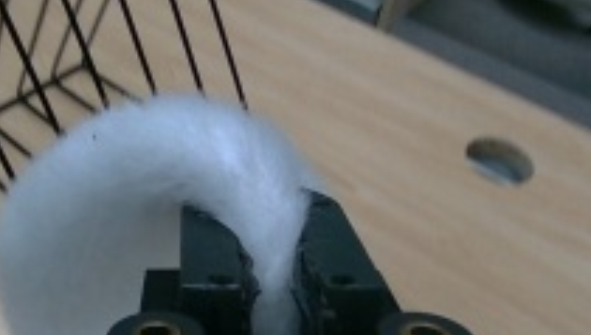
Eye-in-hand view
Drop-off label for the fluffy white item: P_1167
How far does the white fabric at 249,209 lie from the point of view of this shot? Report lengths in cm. 9.7 cm.
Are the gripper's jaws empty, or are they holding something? The jaws are holding part of a fluffy white item.
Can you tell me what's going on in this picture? A black gripper is pinching a fluffy white item above a light wood-look surface, with a black wire frame nearby and a round hole in the surface.
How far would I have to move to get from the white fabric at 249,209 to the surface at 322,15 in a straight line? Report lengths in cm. About 50.9 cm apart.
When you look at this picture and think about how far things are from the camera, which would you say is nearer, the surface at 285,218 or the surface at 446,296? That would be the surface at 285,218.
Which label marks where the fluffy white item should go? It should go to P_1167.
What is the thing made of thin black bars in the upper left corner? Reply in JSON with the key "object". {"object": "wire basket or rack"}
